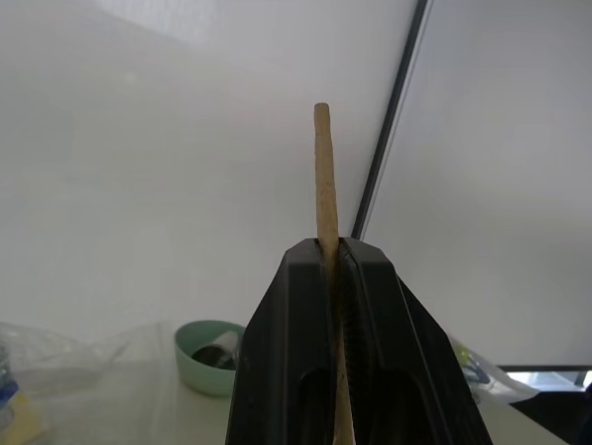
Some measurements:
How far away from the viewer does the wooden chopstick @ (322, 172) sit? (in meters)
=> 0.105 m
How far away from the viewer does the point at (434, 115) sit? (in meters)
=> 0.854 m
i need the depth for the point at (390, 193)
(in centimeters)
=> 86.9 cm
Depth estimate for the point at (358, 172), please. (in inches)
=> 32.6 in
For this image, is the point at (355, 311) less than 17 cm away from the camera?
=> yes
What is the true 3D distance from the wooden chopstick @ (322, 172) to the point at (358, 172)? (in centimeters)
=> 73.9 cm
